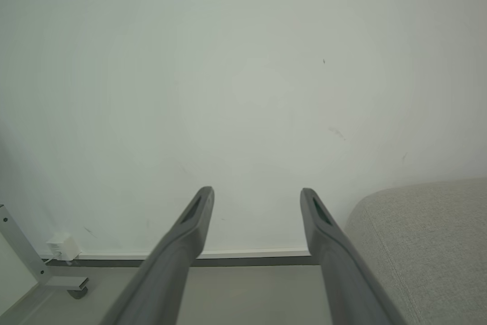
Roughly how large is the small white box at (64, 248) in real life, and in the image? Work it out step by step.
Physical size ≈ 12.1 cm
Endpoints: (55, 234), (72, 260)
Apparent size = √((72 - 55)² + (260 - 234)²) = 31 px
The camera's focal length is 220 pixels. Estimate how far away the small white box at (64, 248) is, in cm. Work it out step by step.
Depth = focal length × physical size / apparent size = 220 × 12.1 / 31 = 85.9 cm
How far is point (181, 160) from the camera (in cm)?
63.7
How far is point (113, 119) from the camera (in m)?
0.610
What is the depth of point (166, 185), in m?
0.682
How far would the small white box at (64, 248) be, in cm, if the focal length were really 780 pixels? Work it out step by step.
Depth = focal length × physical size / apparent size = 780 × 12.1 / 31 = 304.5 cm
